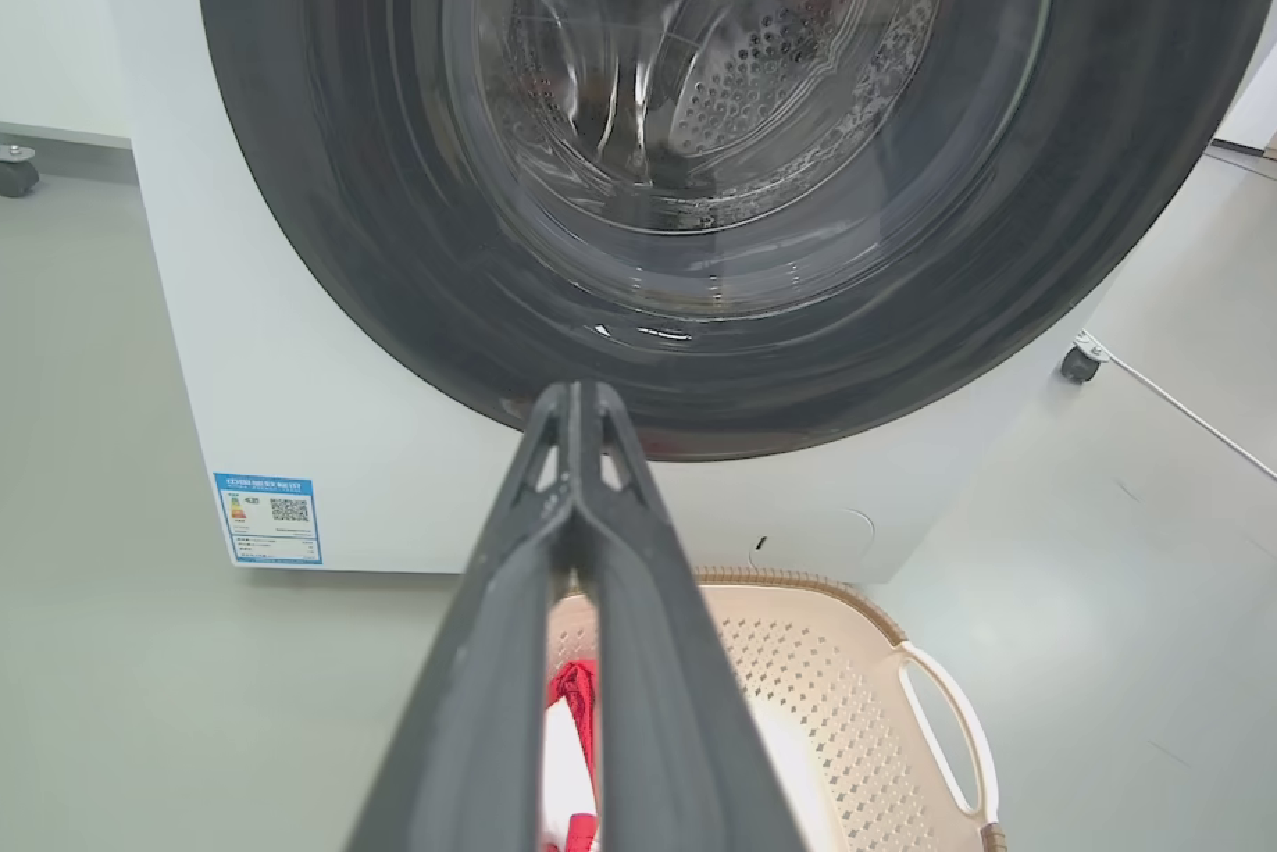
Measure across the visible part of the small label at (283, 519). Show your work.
True span ≈ 7.4 cm
Opposite edges: (224, 519), (316, 519)
Span in the image = 316 - 224 = 92 px
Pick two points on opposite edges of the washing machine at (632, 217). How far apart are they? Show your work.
True span ≈ 57.0 cm
Opposite edges: (147, 217), (1155, 217)
Span in the image = 1155 - 147 = 1008 px
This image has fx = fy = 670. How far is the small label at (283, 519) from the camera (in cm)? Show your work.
Depth = focal length * true span / span in the image = 670 * 7.4 / 92 = 53.9 cm
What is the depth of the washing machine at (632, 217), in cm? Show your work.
Depth = focal length * true span / span in the image = 670 * 57.0 / 1008 = 37.9 cm
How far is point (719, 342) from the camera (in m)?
0.431
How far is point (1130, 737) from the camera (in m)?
0.680
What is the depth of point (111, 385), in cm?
71.9
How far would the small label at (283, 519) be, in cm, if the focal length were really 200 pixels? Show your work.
Depth = focal length * true span / span in the image = 200 * 7.4 / 92 = 16.1 cm
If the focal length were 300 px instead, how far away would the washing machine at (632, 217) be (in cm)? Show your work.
Depth = focal length * true span / span in the image = 300 * 57.0 / 1008 = 17.0 cm
